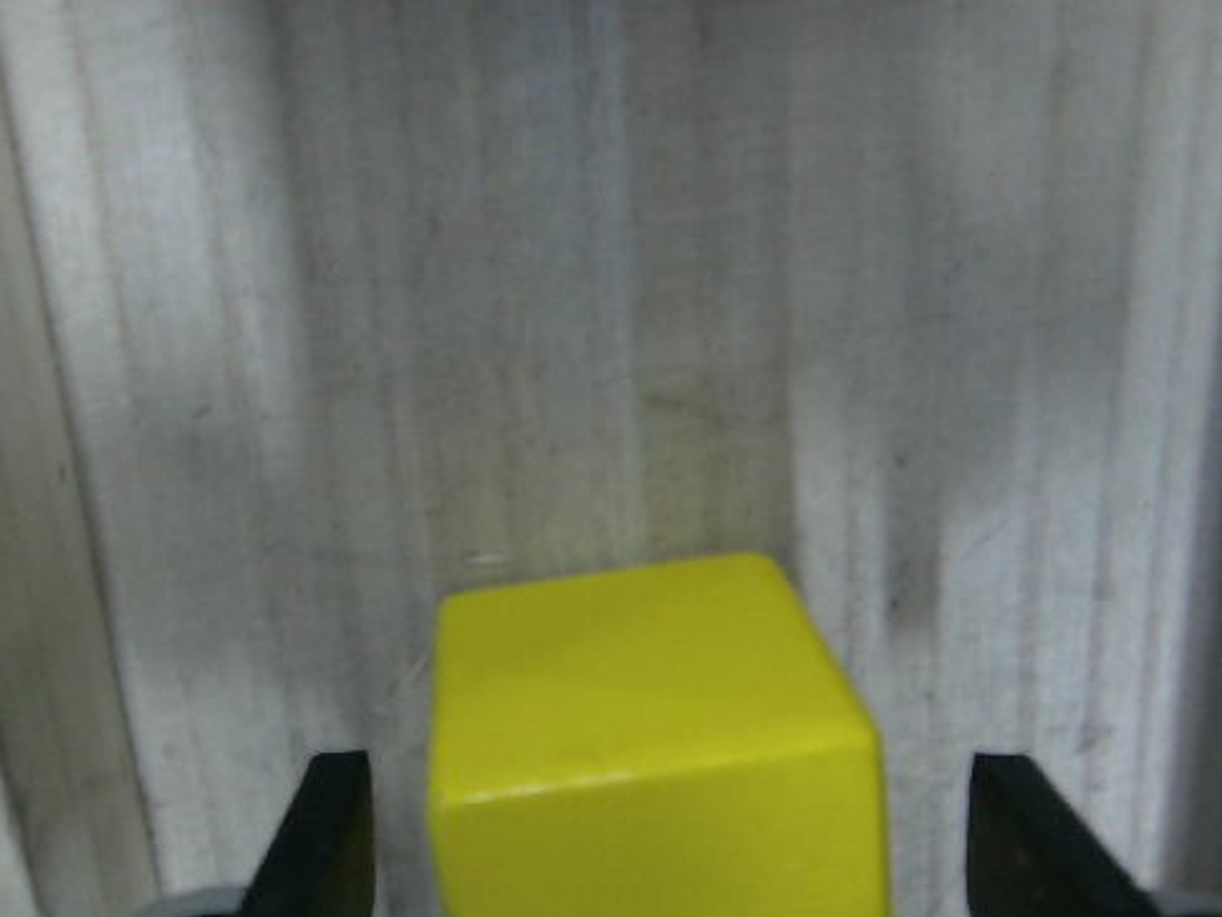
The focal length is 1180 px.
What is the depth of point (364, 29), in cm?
14.4
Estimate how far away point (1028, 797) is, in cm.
12.6
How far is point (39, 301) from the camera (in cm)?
14.9
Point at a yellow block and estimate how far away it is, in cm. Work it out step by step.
Location: (655, 766)
Edge pixels: (429, 803), (881, 788)
Span in pixels = sqrt((881 - 429)**2 + (803 - 788)**2) = 452 px
Actual span ~ 4.7 cm
Distance = focal length * actual span / span in pixels = 1180 * 4.7 / 452 = 12.3 cm
